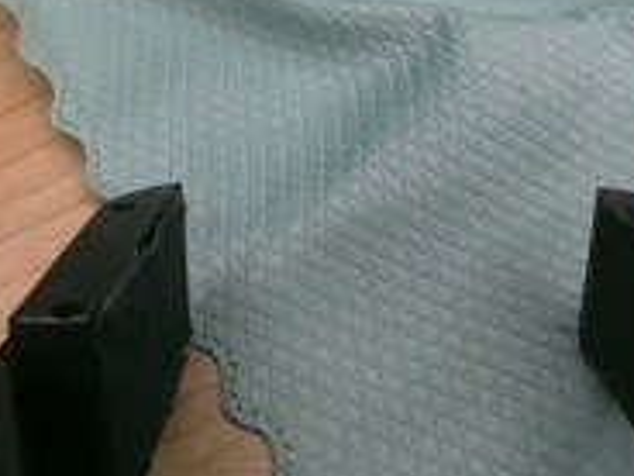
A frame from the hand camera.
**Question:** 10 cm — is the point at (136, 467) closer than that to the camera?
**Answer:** Yes.

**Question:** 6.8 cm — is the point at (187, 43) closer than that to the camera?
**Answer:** No.

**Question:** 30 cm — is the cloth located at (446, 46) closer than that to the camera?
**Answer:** Yes.

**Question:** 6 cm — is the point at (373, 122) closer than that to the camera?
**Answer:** No.

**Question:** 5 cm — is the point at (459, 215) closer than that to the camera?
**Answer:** No.

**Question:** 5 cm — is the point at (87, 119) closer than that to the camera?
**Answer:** No.

